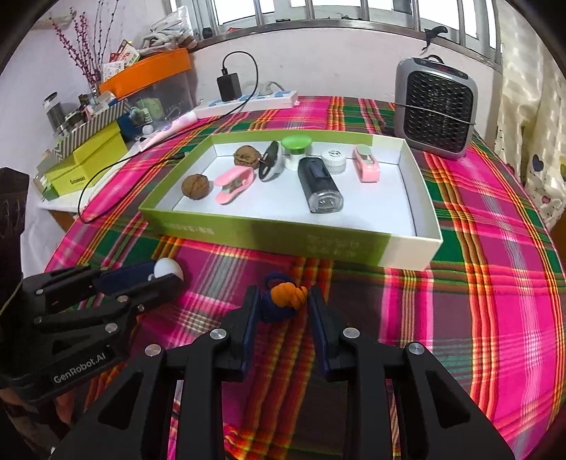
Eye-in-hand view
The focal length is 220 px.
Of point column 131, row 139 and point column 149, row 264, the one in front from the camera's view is point column 149, row 264.
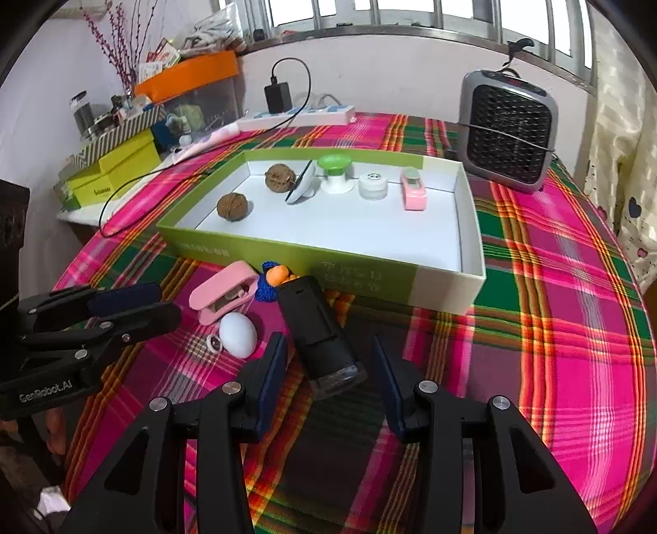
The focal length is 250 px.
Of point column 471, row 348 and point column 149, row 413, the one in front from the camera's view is point column 149, row 413.
